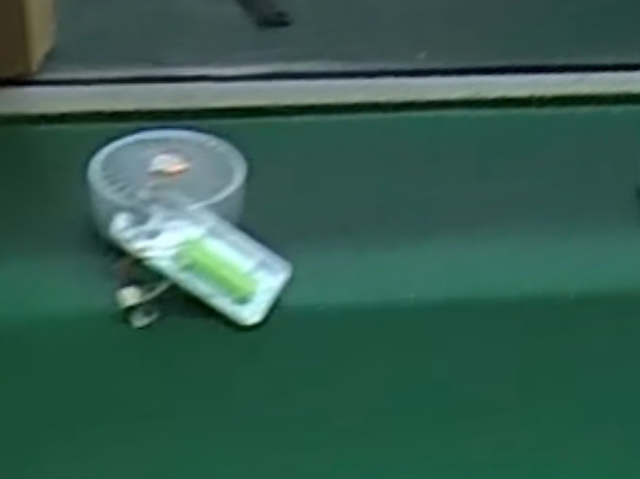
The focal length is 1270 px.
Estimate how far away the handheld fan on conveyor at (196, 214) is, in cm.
74.0
